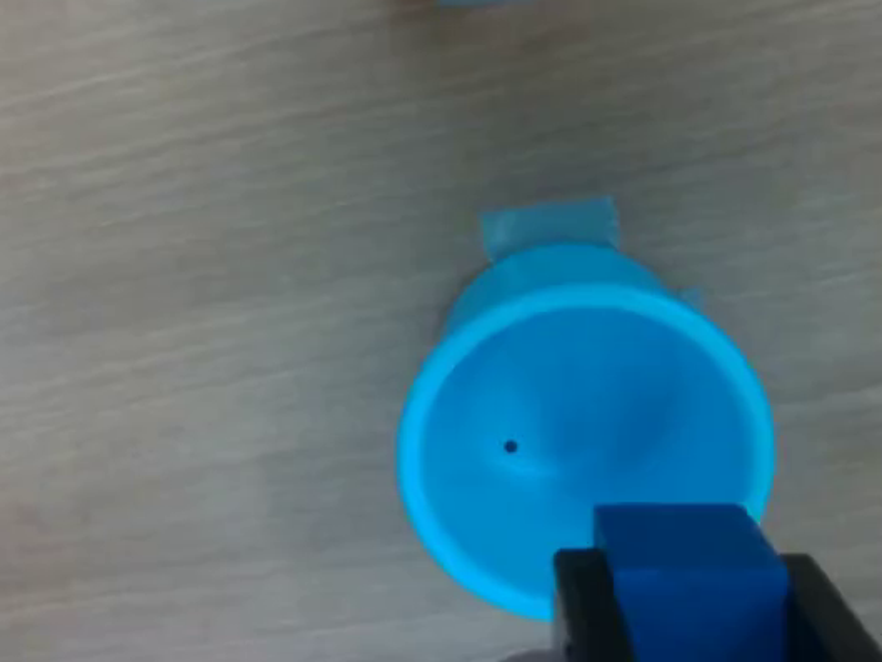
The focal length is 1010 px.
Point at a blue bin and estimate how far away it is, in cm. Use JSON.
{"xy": [574, 391], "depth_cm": 33.8}
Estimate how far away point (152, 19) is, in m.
0.312
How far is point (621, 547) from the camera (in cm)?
15.5
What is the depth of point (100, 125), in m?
0.321
